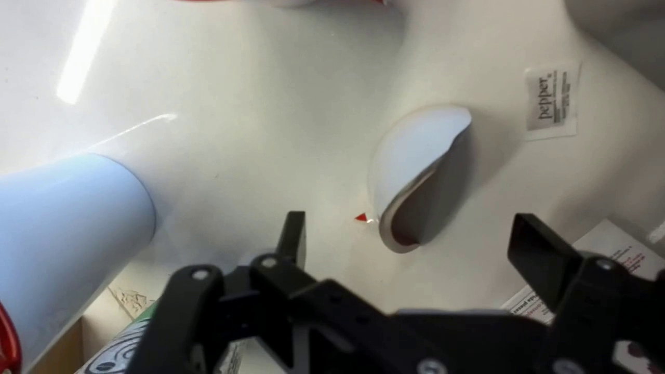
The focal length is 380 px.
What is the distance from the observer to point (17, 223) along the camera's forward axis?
15.7 centimetres

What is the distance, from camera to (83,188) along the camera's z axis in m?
0.199

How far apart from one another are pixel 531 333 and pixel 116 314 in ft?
0.933

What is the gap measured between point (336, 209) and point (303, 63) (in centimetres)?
8.8

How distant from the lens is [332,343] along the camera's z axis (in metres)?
0.084

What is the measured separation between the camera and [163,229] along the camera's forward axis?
0.250 meters

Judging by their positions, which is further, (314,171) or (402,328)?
(314,171)

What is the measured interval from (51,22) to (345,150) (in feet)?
0.579

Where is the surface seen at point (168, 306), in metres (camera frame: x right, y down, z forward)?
(-0.042, 0.029, 0.095)

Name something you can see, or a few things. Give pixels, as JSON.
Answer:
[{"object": "shard", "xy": [415, 147]}]

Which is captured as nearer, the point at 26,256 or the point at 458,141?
the point at 26,256

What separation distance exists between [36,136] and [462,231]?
268 mm

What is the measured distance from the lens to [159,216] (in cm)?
24.7

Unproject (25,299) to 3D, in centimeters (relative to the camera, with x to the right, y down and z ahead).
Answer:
(-11.8, 4.3, 14.6)

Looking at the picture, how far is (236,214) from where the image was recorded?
9.52 inches

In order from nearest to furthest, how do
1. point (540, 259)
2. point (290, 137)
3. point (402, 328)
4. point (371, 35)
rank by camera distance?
point (402, 328) → point (540, 259) → point (371, 35) → point (290, 137)

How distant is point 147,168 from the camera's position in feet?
0.772

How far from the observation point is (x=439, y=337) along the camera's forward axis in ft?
0.287
